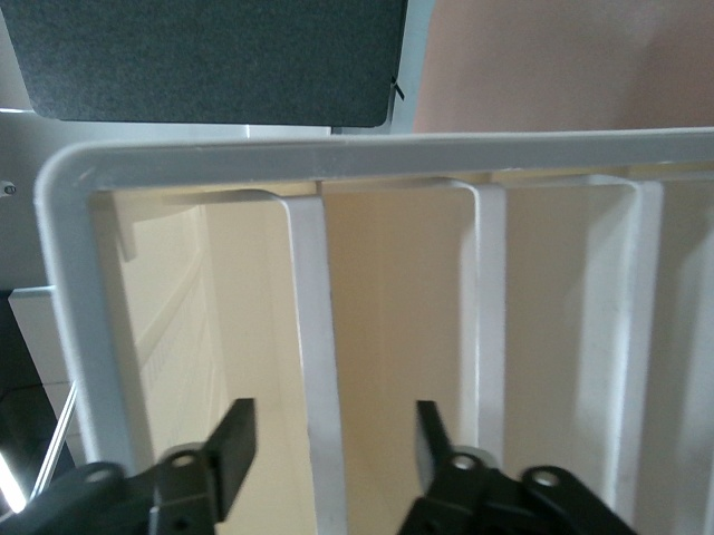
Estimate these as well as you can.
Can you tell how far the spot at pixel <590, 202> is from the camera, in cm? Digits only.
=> 17.8
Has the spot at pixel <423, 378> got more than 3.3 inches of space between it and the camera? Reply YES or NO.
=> YES
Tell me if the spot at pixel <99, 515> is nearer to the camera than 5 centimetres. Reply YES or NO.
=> NO
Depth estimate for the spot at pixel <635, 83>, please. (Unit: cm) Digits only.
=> 27.2
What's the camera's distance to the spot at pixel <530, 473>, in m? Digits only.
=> 0.107
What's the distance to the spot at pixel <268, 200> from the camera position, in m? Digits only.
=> 0.132
